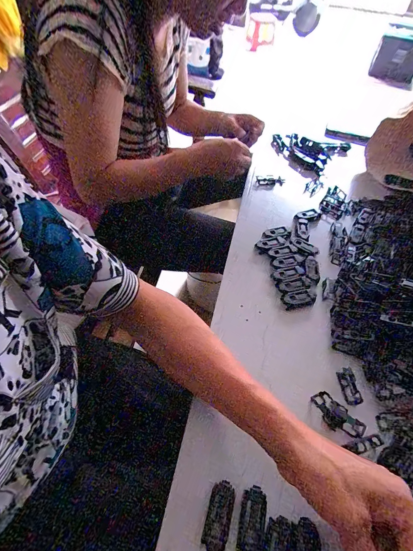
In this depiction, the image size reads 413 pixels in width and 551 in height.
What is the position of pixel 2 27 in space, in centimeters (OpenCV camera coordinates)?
(-55.9, -67.6, 79.3)

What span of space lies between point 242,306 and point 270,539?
0.247 metres

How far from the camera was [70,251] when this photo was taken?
9.58 inches

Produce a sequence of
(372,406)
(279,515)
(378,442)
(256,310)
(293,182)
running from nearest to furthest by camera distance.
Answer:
(279,515)
(378,442)
(372,406)
(256,310)
(293,182)

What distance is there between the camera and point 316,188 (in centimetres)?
58.2

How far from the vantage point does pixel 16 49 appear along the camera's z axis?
839 mm

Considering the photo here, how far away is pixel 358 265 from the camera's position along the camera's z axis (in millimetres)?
427

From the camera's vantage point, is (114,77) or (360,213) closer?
(114,77)

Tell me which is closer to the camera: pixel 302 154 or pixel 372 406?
pixel 372 406

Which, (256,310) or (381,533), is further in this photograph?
(256,310)

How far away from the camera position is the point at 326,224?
51.3cm

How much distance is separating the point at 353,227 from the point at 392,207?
104 mm

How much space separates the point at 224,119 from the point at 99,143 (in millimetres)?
307

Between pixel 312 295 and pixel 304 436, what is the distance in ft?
0.724

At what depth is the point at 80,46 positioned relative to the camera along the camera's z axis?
373mm

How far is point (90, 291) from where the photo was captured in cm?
25.9

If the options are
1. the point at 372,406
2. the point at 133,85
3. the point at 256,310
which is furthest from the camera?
the point at 133,85

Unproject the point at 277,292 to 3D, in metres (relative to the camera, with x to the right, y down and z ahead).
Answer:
(0.106, 0.027, 0.403)

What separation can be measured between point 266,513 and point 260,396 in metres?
0.109

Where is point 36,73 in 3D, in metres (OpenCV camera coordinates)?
(-0.267, -0.317, 0.452)

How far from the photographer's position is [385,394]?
0.311m

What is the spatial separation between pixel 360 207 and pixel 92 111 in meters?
0.501

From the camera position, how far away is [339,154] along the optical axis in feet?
2.272
